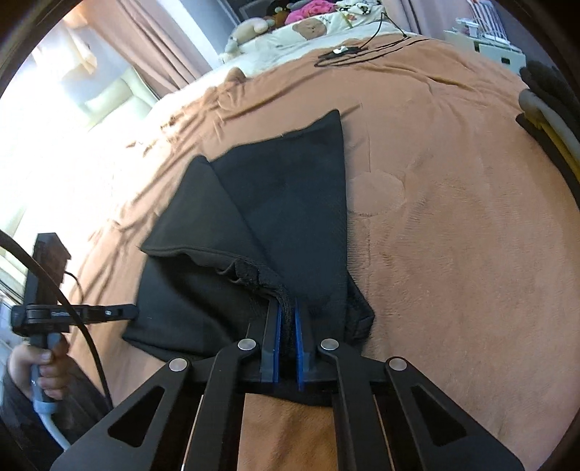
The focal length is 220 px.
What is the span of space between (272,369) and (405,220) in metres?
0.142

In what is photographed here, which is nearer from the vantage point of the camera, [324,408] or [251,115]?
[324,408]

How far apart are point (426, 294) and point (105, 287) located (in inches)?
19.80

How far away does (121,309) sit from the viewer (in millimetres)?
207

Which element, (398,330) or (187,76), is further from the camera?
(187,76)

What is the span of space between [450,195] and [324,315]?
139 mm

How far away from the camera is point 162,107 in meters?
1.020

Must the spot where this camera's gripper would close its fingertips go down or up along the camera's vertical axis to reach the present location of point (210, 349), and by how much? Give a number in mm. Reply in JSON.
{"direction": "down", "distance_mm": 45}

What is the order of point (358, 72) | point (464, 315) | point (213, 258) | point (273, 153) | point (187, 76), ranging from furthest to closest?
point (187, 76)
point (358, 72)
point (273, 153)
point (213, 258)
point (464, 315)

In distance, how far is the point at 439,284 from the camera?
0.119m

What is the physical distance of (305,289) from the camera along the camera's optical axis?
14.6 centimetres

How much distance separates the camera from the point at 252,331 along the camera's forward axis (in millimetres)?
90

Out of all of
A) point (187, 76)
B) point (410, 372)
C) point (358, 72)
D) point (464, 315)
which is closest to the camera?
point (410, 372)

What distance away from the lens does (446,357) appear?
9.2 cm

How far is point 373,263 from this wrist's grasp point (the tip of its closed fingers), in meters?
0.064

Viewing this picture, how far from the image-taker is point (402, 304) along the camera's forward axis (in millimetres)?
123

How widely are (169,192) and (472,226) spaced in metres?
0.503

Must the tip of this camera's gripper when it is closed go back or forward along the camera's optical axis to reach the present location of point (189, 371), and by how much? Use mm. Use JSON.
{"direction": "back", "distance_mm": 66}

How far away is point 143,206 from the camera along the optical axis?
1.579 feet

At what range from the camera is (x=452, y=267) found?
12.0 centimetres

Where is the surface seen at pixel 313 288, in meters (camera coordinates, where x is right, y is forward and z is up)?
(0.017, 0.145, -0.031)

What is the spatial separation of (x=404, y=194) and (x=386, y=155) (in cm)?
6.4

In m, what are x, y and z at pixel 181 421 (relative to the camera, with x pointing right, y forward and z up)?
(-0.031, 0.046, -0.053)

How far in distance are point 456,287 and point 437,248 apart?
3.1 cm

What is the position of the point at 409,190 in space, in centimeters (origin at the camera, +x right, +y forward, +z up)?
(10.3, 17.2, 4.3)

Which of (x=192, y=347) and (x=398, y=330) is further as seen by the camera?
(x=192, y=347)

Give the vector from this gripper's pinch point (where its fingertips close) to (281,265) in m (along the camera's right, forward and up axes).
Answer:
(-0.005, 0.038, 0.019)
